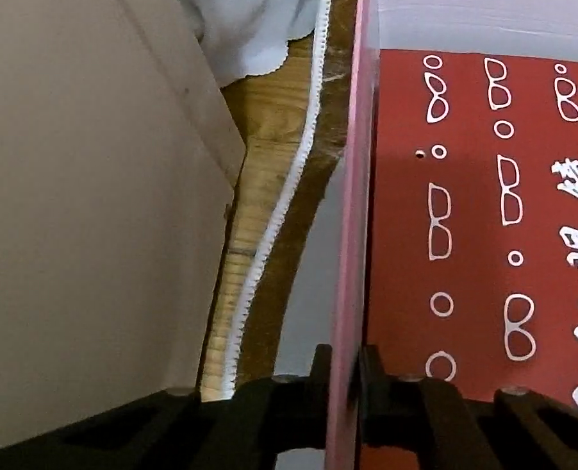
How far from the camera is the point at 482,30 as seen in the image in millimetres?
201

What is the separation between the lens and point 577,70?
18.9 centimetres

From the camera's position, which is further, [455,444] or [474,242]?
[474,242]

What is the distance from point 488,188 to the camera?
178 millimetres

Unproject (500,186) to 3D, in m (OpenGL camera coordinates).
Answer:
(0.083, 0.020, -0.177)

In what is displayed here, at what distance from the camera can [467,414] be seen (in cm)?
7.9

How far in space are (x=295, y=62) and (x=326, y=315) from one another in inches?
5.69

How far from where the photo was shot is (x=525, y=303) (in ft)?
0.52

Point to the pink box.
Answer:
(346, 233)

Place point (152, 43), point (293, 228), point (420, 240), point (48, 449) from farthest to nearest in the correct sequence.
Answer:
point (293, 228)
point (420, 240)
point (152, 43)
point (48, 449)

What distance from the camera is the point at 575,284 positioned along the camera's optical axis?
156mm

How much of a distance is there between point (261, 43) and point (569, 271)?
197 millimetres

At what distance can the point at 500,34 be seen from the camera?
20.0cm

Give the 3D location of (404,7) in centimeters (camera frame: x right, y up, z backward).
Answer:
(5.0, 10.4, -19.8)

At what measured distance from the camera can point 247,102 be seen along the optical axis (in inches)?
10.18

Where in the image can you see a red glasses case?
[560, 266]

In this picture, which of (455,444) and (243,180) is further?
(243,180)

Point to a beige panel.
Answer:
(3, 168)

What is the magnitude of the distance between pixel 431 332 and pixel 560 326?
49 mm

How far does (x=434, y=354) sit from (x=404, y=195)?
63 mm
